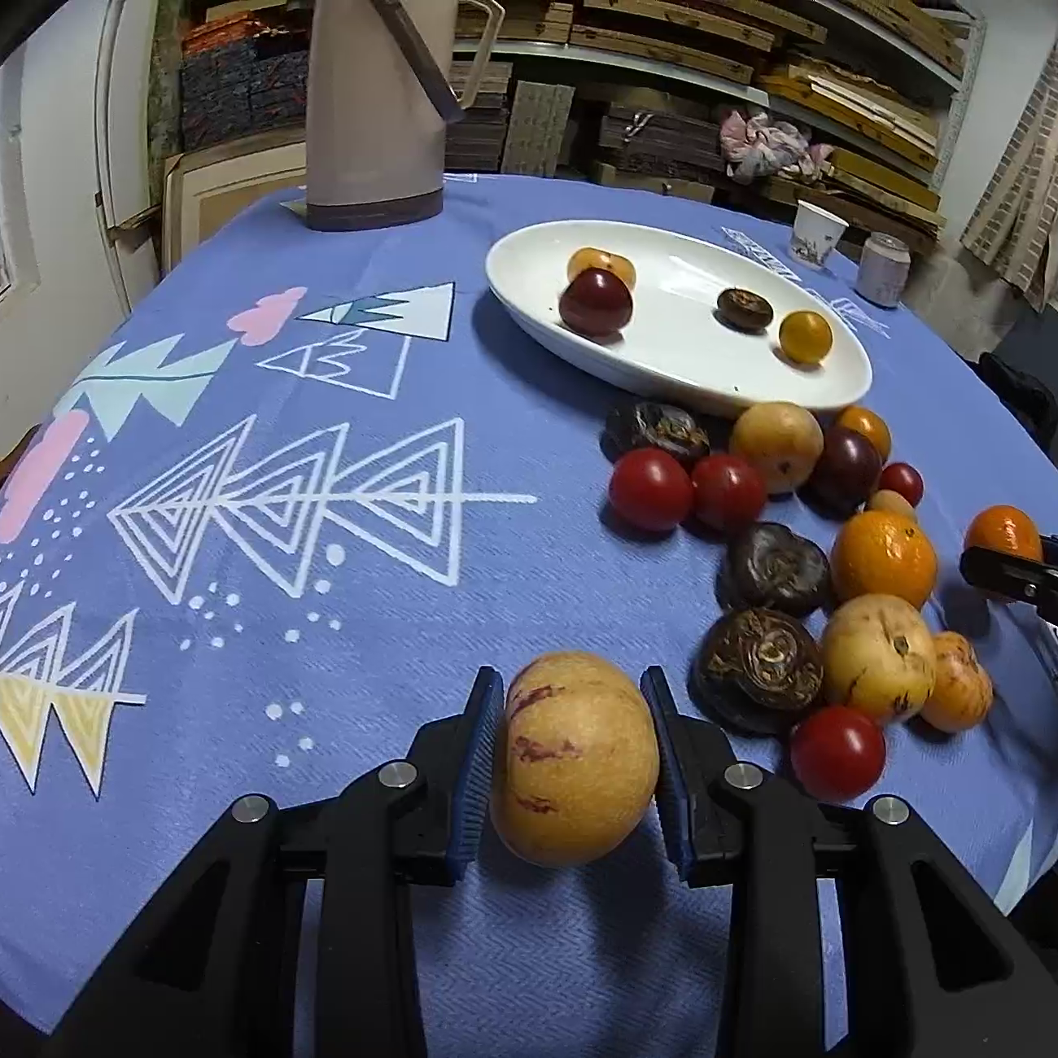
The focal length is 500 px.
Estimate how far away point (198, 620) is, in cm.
13.7
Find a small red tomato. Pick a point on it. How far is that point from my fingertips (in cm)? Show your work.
Where the fingertips would meet: pixel (570, 684), depth ≈ 13.1 cm
Small red tomato: pixel (649, 483), depth ≈ 17.6 cm
Forward = object depth - fingertip depth = 17.6 - 13.1 = 4.5 cm
Right of the fingertips ≈ 2.8 cm
Down from the fingertips ≈ -6.0 cm
Distance = √(forward² + right² + down²) = √(4.5² + 2.8² + (-6.0)²) = 8.0 cm
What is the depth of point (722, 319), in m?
0.318
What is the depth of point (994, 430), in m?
0.350
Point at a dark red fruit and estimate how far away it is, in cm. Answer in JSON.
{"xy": [594, 303], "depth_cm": 24.3}
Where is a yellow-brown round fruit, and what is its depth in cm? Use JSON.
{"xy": [879, 652], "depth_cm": 13.4}
